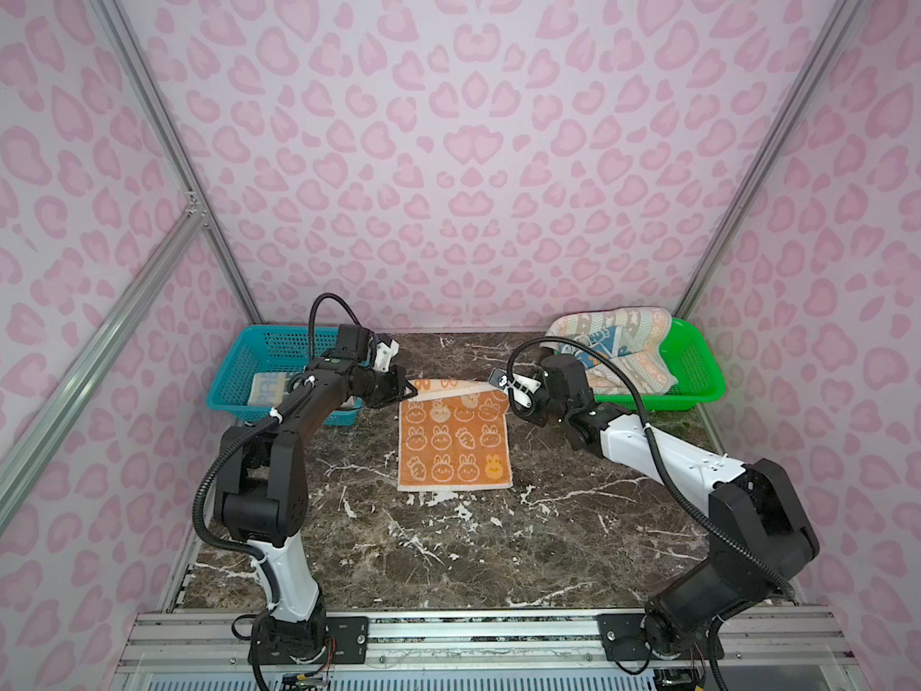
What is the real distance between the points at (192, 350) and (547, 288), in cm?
88.1
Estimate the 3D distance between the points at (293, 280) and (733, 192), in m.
1.068
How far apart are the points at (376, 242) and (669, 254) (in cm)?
73.3
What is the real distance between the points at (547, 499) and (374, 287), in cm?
68.0
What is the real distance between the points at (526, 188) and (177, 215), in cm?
74.3
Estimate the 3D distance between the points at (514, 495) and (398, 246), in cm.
64.5
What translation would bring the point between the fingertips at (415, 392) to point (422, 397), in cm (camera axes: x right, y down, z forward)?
1.4, 1.0, -0.6
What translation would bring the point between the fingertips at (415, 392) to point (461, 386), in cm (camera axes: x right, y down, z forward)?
9.9, -1.3, -1.5
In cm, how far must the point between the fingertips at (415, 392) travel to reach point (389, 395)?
10.5
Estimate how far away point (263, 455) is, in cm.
53.7
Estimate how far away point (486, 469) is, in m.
0.954
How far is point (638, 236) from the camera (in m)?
1.049
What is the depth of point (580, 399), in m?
0.687
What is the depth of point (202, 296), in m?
0.994
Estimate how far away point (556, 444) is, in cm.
99.8
